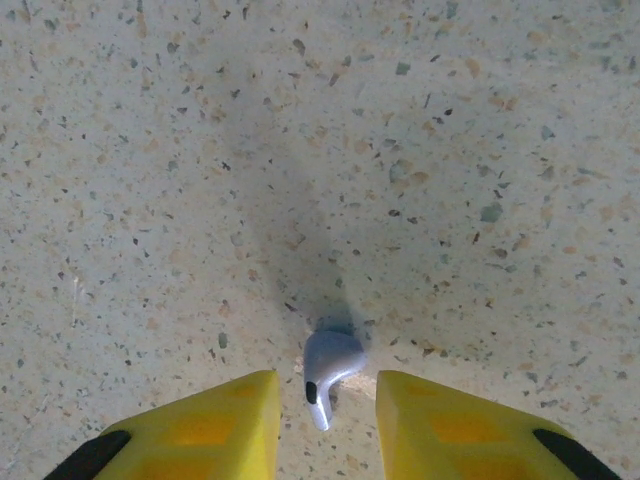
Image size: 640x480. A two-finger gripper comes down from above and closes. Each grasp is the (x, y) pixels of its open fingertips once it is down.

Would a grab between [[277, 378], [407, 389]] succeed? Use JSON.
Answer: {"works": true}

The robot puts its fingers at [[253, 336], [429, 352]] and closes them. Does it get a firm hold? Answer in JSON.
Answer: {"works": true}

